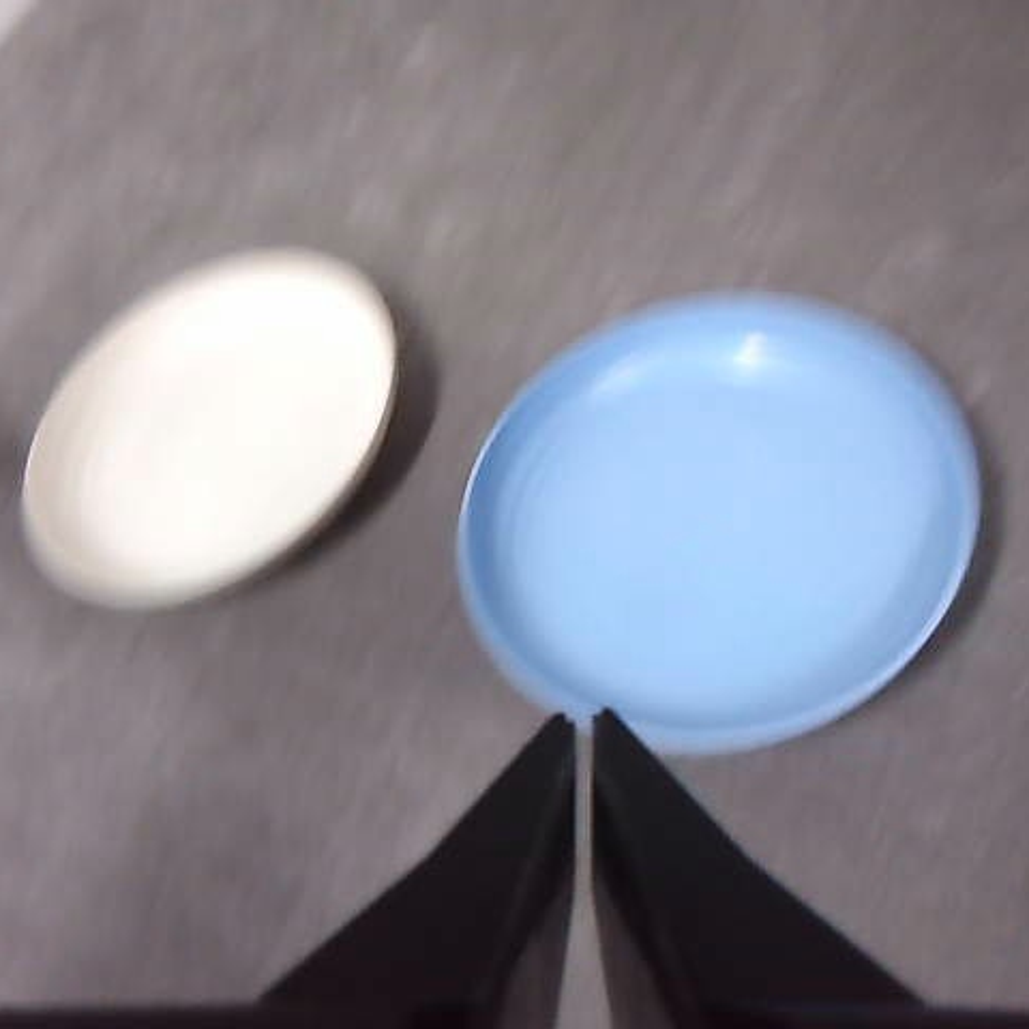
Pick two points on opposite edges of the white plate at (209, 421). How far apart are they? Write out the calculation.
Physical span ≈ 19.8 cm
Edges: (26, 539), (390, 321)
Span in the image = √((390 - 26)² + (539 - 321)²) = 424 px
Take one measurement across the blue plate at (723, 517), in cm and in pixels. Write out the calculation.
Physical span ≈ 19.8 cm
Edges: (492, 431), (945, 609)
Span in the image = √((945 - 492)² + (609 - 431)²) = 487 px
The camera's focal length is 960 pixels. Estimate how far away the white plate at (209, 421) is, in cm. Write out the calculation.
Distance from the camera = focal length · physical span / span in the image = 960 · 19.8 / 424 = 44.8 cm
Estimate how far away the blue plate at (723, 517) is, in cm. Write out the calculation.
Distance from the camera = focal length · physical span / span in the image = 960 · 19.8 / 487 = 39.0 cm
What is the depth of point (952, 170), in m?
0.450
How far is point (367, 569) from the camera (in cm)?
43.3
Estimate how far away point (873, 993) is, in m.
0.067
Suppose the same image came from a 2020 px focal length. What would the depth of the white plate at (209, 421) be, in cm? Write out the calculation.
Distance from the camera = focal length · physical span / span in the image = 2020 · 19.8 / 424 = 94.3 cm
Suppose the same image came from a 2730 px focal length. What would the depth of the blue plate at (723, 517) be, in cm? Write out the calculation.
Distance from the camera = focal length · physical span / span in the image = 2730 · 19.8 / 487 = 111.0 cm
